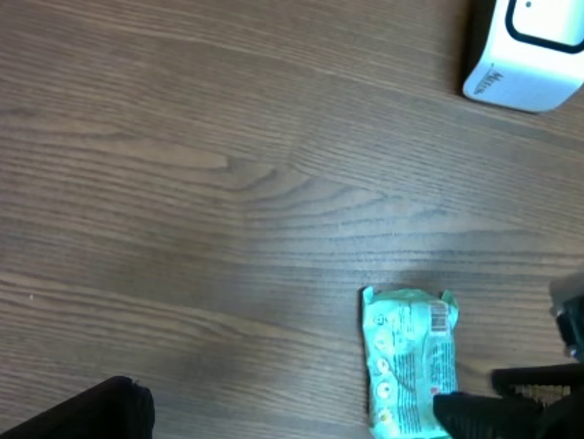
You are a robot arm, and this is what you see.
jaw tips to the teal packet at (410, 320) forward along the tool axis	22.6 centimetres
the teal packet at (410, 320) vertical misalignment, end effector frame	13.7 centimetres down
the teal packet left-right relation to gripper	right
